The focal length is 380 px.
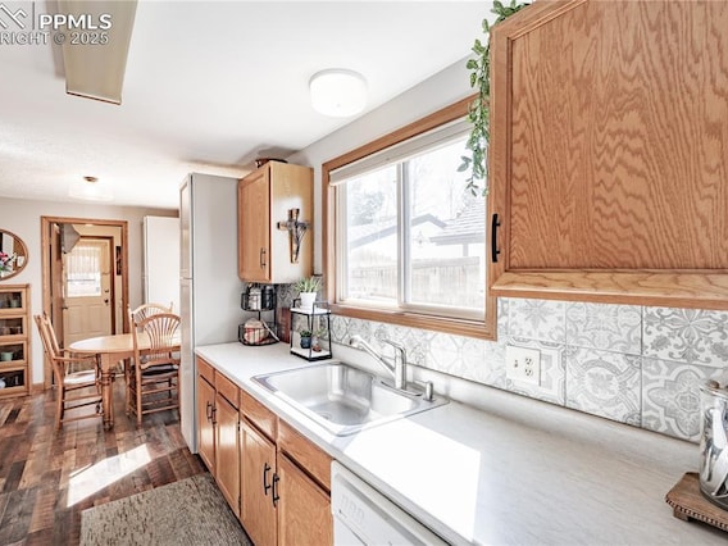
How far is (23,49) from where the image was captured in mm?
1458

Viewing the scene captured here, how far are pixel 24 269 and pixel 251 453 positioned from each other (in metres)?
4.34

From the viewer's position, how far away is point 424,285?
1.85 m

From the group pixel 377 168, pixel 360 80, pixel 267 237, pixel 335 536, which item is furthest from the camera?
pixel 267 237

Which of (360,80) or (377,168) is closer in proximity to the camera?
(360,80)

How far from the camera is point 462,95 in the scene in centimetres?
154

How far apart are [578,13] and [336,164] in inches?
63.5

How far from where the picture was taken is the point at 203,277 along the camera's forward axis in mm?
2721

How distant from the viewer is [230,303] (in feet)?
9.29

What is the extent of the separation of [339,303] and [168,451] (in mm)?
1797

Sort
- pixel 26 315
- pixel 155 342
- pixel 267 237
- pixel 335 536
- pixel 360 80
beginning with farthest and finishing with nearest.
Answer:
1. pixel 26 315
2. pixel 155 342
3. pixel 267 237
4. pixel 360 80
5. pixel 335 536

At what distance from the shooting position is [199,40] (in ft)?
4.69

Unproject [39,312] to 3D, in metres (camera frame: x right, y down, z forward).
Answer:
(-3.79, 0.46, 4.45)

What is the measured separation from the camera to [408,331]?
1770mm

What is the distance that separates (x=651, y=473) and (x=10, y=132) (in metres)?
3.45

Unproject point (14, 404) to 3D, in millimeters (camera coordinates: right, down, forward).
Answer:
(-3596, 1352, 3922)

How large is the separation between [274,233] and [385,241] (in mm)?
750

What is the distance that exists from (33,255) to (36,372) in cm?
134

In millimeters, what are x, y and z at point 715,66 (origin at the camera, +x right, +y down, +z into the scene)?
(606, -357, 665)

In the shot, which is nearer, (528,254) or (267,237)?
(528,254)

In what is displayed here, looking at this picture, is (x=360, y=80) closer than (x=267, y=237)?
Yes

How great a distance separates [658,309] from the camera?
1015 mm

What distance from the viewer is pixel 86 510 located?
2.17 m
